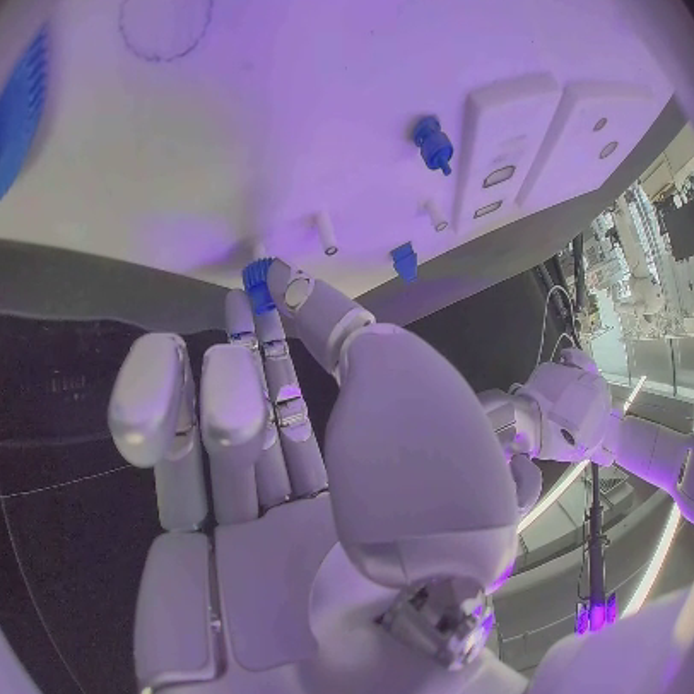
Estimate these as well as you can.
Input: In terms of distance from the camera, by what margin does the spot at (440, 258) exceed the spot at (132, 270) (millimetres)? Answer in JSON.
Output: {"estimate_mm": 165}
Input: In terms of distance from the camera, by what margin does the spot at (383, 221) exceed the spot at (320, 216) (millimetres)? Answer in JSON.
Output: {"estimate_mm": 28}
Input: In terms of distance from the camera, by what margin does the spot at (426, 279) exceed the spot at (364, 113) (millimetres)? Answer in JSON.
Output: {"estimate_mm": 237}
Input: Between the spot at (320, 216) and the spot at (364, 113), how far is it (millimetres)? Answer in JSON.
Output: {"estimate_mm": 55}
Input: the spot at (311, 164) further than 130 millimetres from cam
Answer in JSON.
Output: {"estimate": false}
